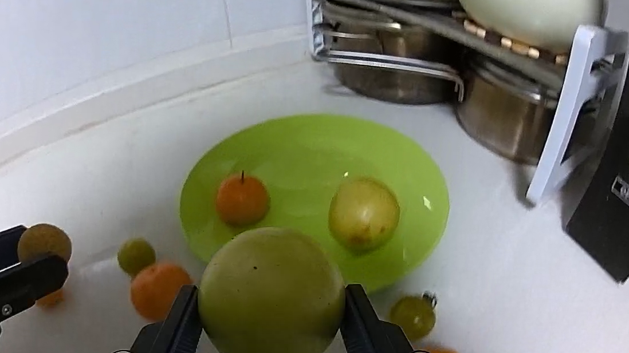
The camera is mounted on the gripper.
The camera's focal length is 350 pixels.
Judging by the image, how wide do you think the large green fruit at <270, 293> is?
Just about 4.4 centimeters.
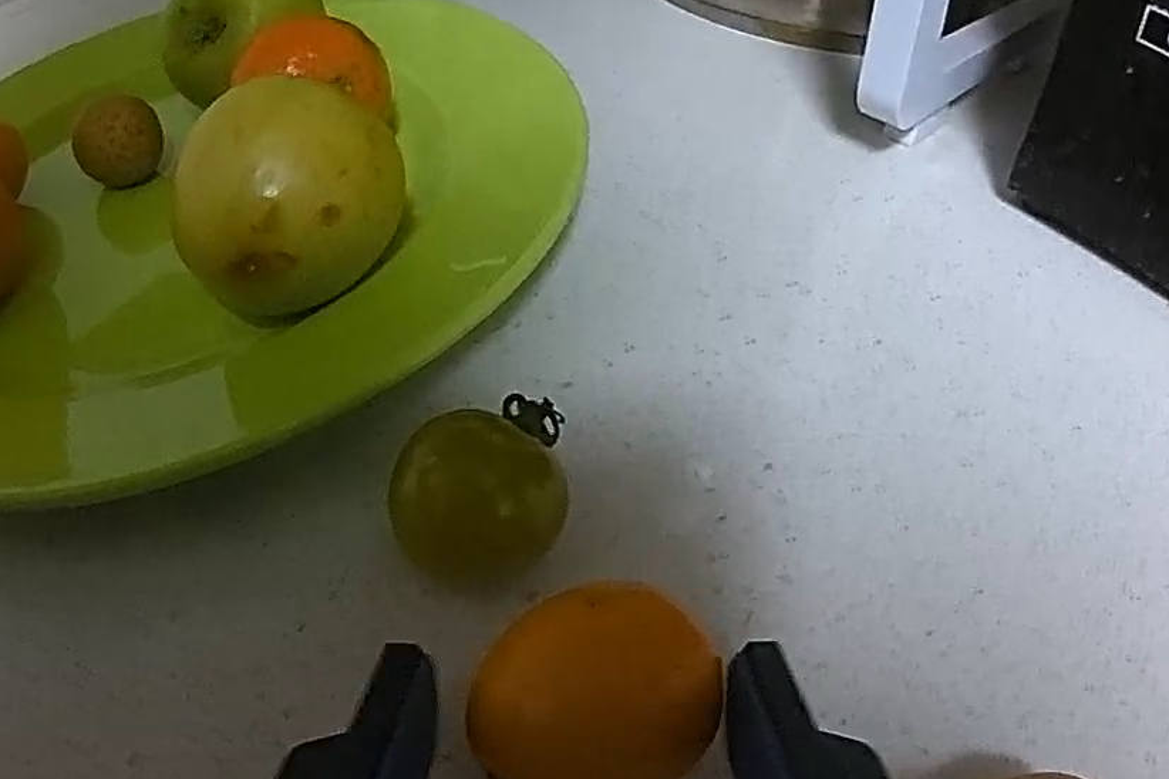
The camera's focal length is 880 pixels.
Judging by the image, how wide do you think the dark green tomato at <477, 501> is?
Just about 2.7 centimeters.
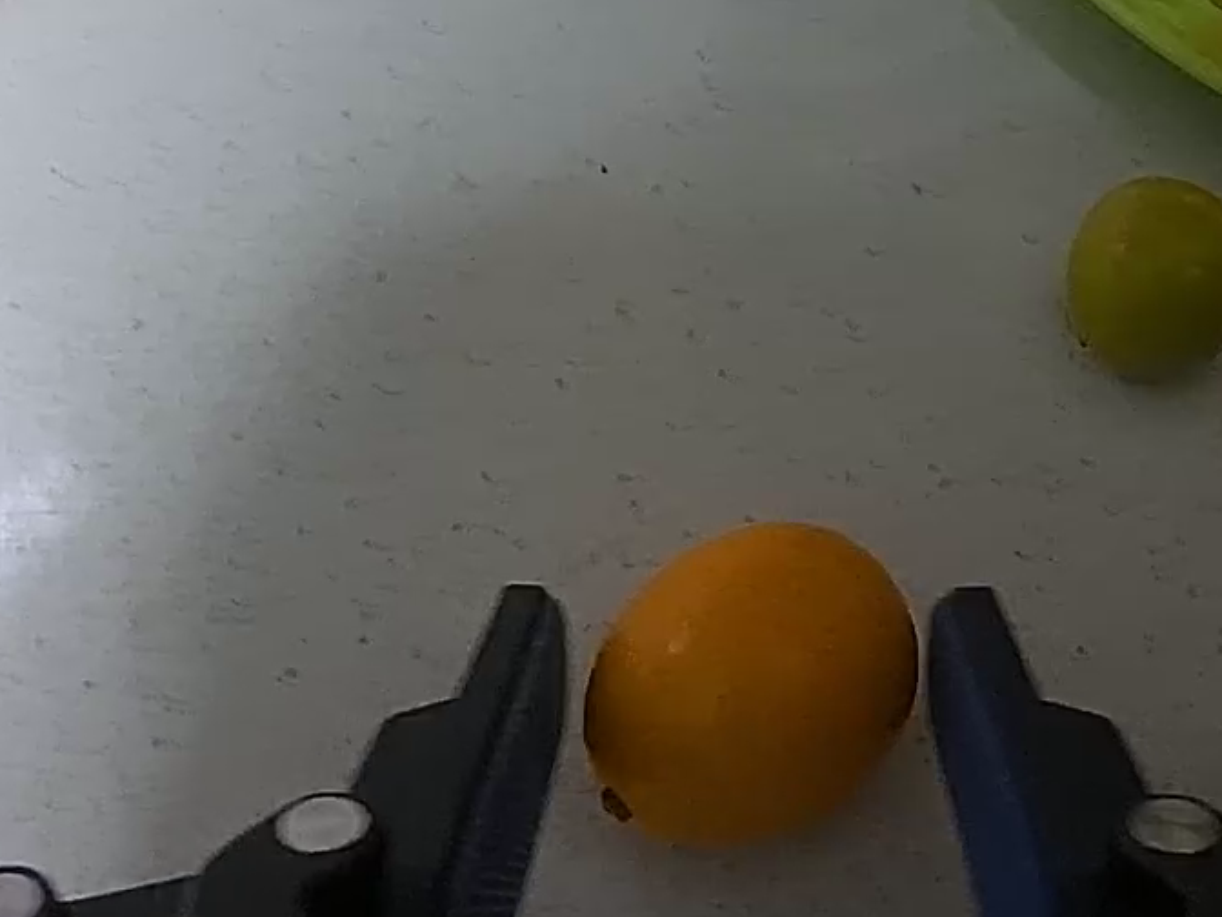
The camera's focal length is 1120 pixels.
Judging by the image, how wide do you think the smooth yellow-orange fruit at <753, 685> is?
Just about 3.5 centimeters.
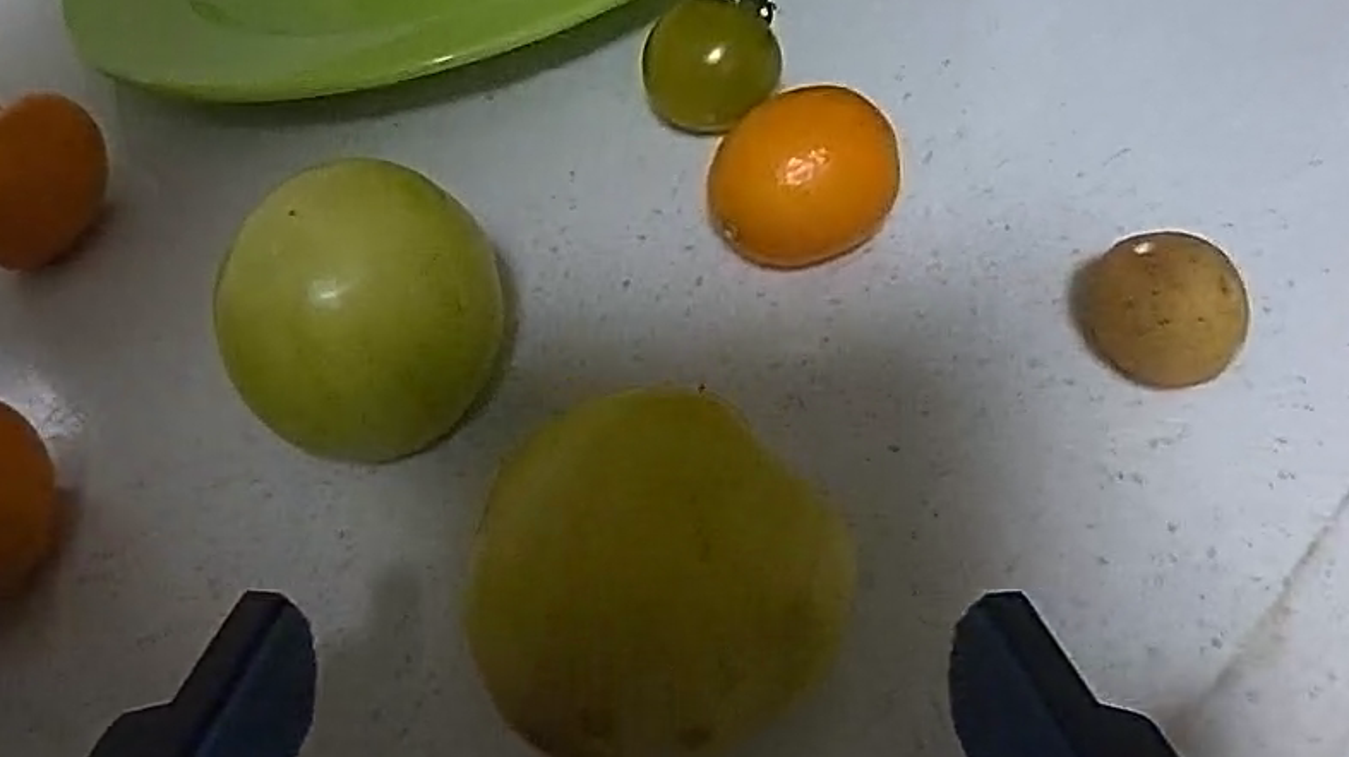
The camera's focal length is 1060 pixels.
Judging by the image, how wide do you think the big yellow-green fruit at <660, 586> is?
Just about 4.5 centimeters.
